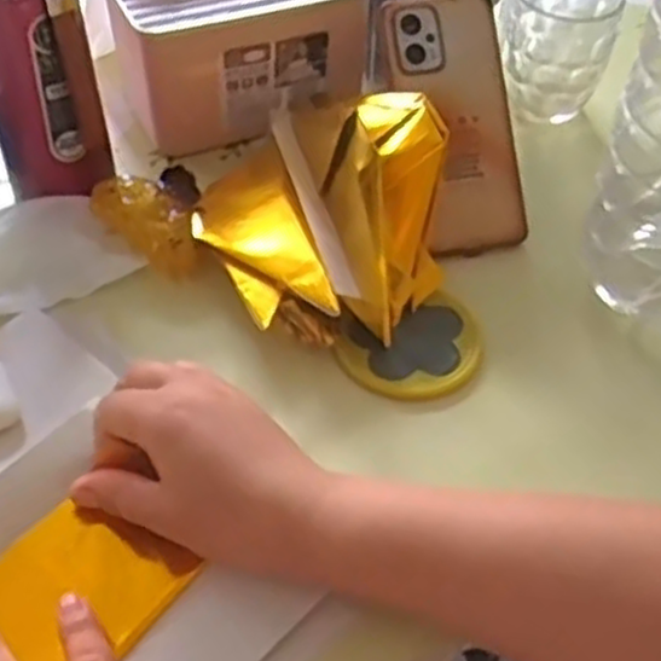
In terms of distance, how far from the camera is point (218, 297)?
555 millimetres

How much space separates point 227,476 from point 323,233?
0.199 m

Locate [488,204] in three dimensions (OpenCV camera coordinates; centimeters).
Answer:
(10.0, -8.0, 57.8)

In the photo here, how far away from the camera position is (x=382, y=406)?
50.3 centimetres

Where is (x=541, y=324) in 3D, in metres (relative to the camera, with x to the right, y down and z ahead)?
(0.126, -0.004, 0.546)

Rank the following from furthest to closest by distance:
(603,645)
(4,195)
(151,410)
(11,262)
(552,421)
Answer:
1. (4,195)
2. (11,262)
3. (552,421)
4. (151,410)
5. (603,645)

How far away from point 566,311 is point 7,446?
1.070 ft

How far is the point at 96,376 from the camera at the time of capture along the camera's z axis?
506 millimetres

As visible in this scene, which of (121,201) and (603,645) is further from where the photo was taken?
(121,201)

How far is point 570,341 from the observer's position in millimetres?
536

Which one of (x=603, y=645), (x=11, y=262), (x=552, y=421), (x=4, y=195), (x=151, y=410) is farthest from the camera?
(x=4, y=195)

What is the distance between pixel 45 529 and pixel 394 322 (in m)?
0.219

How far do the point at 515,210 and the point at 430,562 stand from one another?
0.889ft

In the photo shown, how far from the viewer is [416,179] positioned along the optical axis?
0.549 meters

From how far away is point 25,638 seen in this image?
403 mm

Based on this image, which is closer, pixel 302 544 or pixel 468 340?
pixel 302 544

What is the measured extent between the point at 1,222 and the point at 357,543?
31.8 centimetres

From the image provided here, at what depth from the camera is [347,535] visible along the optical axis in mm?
394

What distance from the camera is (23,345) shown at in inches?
20.47

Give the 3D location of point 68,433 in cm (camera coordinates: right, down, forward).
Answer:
(-13.6, 5.3, 47.8)

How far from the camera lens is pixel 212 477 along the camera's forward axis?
404 mm

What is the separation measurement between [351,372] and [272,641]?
0.523 ft
